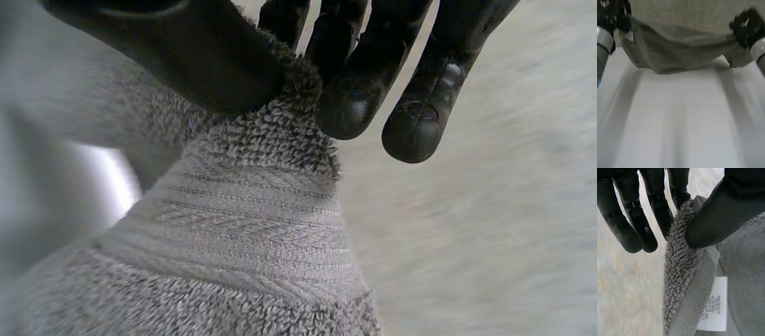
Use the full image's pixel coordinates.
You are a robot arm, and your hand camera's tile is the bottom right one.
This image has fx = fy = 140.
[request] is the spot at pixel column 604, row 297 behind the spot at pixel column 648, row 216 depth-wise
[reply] No.
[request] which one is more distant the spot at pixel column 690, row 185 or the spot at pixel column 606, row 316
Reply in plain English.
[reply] Given the spot at pixel column 690, row 185 and the spot at pixel column 606, row 316, the farther one from the lens is the spot at pixel column 690, row 185.
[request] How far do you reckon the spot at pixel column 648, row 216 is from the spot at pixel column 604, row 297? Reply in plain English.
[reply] From the spot at pixel column 648, row 216 to the spot at pixel column 604, row 297 it is 373 mm.
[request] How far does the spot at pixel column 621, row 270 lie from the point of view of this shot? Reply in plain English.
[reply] The range from the camera to the spot at pixel column 621, row 270 is 525 mm.
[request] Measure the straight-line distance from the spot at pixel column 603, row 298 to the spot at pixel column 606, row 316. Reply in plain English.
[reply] A straight line from the spot at pixel column 603, row 298 to the spot at pixel column 606, row 316 would be 64 mm long.
